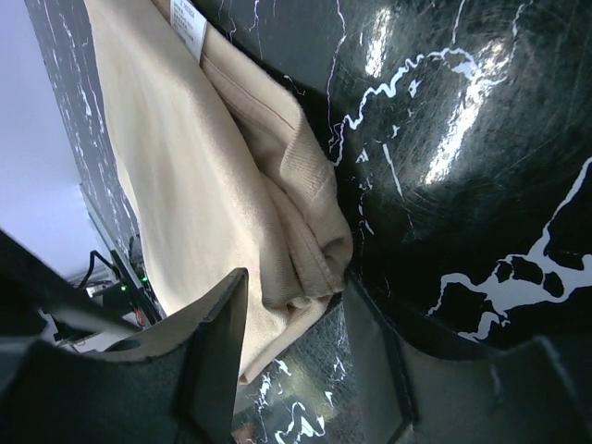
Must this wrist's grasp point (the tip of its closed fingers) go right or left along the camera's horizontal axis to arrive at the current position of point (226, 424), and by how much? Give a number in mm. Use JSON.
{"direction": "left", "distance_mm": 20}

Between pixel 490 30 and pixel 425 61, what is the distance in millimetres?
17

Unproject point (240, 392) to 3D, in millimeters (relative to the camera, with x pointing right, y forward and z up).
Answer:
(-59, 356, -165)

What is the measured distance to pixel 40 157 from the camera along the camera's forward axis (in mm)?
718

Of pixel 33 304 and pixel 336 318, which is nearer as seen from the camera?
pixel 336 318

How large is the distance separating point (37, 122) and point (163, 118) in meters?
0.650

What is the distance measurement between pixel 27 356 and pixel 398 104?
10.2 centimetres

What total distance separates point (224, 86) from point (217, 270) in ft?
0.313

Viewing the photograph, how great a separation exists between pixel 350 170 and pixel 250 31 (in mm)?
72

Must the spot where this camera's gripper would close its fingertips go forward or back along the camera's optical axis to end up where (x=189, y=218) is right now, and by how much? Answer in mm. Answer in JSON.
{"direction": "forward", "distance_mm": 65}

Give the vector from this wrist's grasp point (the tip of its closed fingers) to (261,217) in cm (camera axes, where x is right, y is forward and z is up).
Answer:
(-1.3, -1.2, 2.2)

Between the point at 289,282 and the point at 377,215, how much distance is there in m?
0.040

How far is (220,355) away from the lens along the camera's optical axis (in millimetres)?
98

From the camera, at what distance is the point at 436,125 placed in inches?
3.87

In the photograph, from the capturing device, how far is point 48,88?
0.643 m

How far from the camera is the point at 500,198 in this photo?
0.092 m

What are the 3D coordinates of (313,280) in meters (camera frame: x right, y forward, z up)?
(0.005, 0.133, -0.020)

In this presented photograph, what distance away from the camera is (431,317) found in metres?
0.124

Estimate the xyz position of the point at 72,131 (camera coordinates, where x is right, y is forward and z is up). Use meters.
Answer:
(-0.390, 0.615, 0.162)

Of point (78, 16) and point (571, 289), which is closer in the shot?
point (571, 289)

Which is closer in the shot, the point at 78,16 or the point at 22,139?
the point at 78,16

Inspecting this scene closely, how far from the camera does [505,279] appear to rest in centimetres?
9.8

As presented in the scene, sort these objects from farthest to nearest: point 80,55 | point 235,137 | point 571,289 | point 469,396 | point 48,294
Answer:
point 80,55, point 48,294, point 235,137, point 571,289, point 469,396

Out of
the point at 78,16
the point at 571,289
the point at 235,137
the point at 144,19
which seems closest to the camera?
the point at 571,289

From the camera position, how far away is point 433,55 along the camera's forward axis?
92mm

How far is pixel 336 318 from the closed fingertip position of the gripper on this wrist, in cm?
3.9

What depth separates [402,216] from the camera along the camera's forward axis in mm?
119
